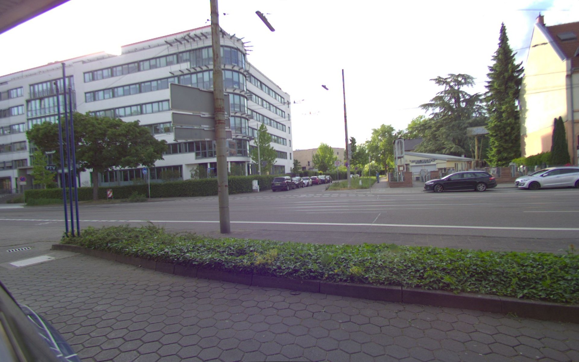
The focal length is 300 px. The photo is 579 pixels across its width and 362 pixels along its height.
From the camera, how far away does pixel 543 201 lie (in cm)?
1337

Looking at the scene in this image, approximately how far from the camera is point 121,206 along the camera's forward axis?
2706 centimetres

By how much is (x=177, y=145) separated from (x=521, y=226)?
41.2m

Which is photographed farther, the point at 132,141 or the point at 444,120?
the point at 444,120

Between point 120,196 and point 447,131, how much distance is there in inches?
2589

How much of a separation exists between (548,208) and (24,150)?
6995 cm

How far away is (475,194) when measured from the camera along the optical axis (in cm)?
1952

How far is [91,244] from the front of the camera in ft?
23.3

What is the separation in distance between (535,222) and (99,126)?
35.2 m

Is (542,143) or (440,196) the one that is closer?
(440,196)

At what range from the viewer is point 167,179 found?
4005 cm

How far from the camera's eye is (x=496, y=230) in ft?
27.5

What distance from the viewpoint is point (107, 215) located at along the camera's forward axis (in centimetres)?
1846

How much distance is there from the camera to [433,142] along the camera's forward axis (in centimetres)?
7617

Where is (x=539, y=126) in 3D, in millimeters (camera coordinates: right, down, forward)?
(27283, -5596, 32278)

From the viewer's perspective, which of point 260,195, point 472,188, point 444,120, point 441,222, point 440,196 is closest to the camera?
point 441,222

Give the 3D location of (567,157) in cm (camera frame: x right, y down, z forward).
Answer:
(2446, -194, 2605)

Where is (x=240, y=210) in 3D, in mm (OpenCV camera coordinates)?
(-2484, 1678, 16830)

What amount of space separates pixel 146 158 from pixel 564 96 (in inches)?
1550

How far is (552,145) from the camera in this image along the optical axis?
2964cm

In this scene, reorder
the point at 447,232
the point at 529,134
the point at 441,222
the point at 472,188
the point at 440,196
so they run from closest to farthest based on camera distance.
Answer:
the point at 447,232, the point at 441,222, the point at 440,196, the point at 472,188, the point at 529,134

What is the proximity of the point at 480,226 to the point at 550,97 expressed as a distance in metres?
29.8
